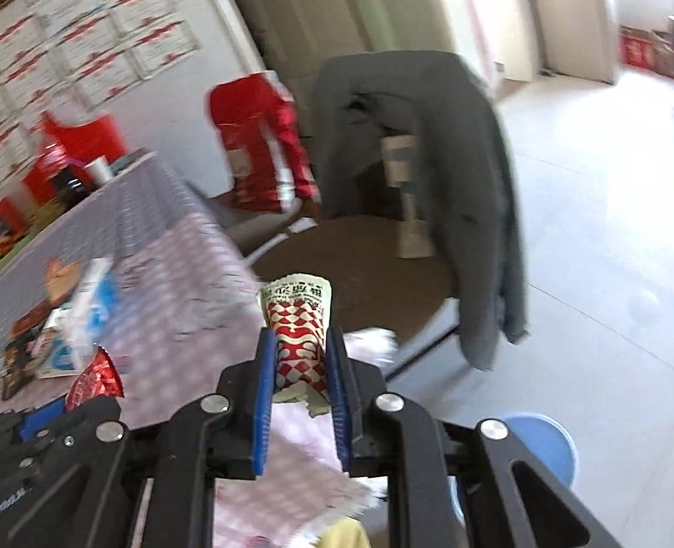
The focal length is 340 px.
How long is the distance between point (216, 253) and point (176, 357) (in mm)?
133

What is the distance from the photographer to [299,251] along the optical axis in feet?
2.70

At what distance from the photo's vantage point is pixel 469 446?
69mm

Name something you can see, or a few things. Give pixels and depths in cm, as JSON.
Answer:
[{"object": "checkered wrapper", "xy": [300, 342], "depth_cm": 12.4}, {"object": "blue bin", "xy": [540, 442], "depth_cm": 53.0}]

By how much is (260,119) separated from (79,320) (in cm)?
78.9

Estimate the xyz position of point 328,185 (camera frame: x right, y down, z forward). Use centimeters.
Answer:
(-2.1, -22.9, 87.5)

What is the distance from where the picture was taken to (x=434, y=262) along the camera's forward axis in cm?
67.8

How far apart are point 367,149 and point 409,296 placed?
336 millimetres

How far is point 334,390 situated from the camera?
92 millimetres

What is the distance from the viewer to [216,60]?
1.23 m

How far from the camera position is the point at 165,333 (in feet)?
0.93

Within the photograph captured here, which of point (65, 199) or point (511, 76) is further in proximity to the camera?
point (511, 76)

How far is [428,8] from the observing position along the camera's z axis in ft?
4.63

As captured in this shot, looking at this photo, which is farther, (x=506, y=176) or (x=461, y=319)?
(x=461, y=319)

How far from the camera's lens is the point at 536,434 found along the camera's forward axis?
0.53m

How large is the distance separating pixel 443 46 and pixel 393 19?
339mm

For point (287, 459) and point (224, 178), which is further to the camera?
point (224, 178)

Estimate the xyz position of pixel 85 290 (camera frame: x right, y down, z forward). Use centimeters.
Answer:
(-23.1, 1.9, 25.5)
